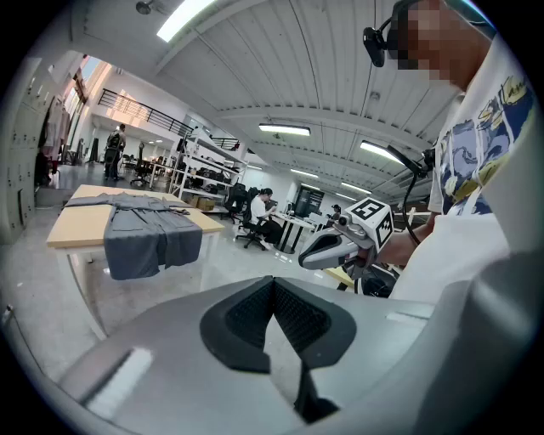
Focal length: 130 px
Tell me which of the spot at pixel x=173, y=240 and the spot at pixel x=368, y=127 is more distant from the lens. spot at pixel x=368, y=127
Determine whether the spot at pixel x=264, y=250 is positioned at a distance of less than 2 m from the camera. No.
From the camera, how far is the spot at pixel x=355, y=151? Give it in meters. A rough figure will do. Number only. 2.7
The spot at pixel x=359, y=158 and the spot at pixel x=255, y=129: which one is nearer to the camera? spot at pixel x=359, y=158
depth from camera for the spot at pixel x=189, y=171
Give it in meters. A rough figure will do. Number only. 2.5
